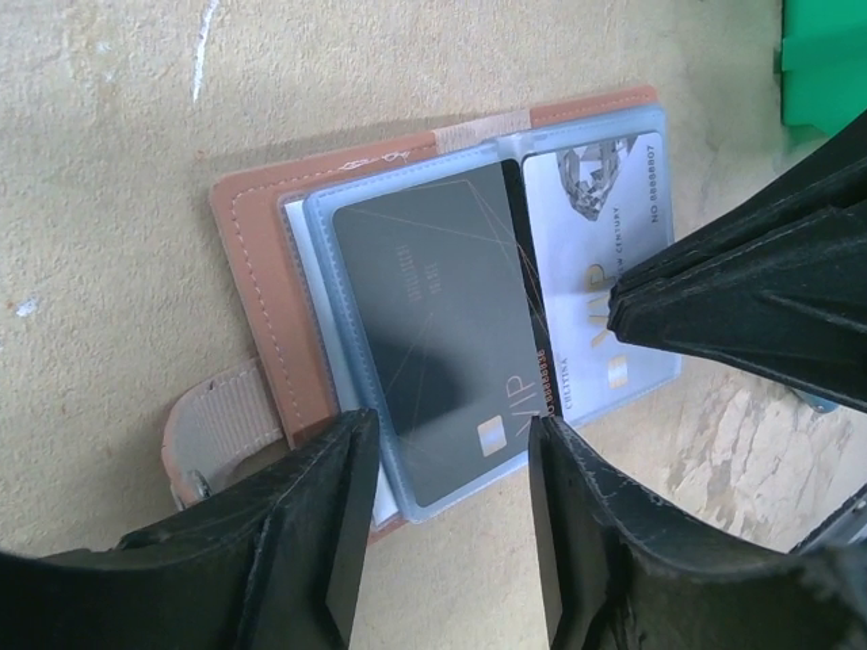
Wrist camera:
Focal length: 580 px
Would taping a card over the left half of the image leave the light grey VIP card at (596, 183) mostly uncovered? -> yes
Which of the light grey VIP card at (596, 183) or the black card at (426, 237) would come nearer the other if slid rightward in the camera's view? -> the black card
